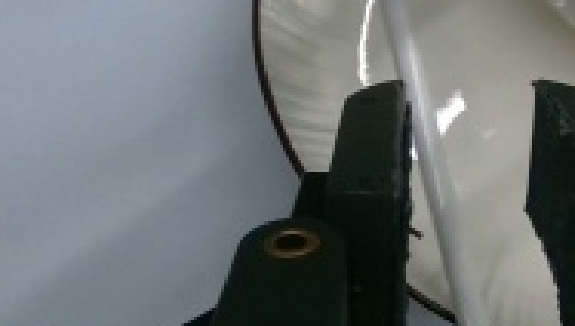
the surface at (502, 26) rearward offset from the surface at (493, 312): 0.037 m
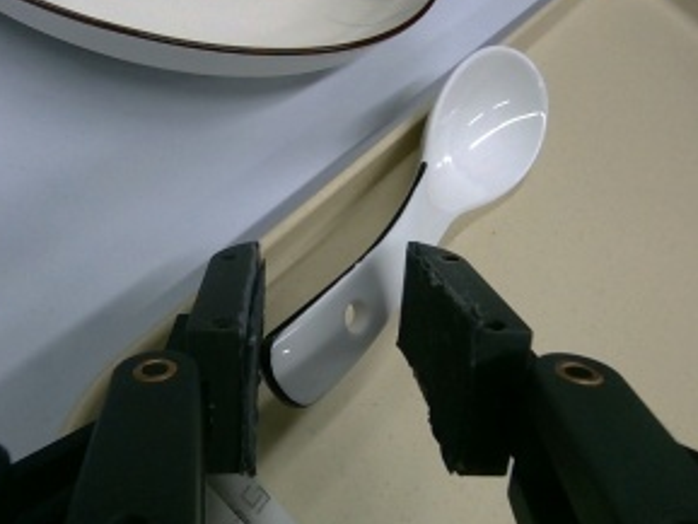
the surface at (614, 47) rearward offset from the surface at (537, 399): 0.197 m
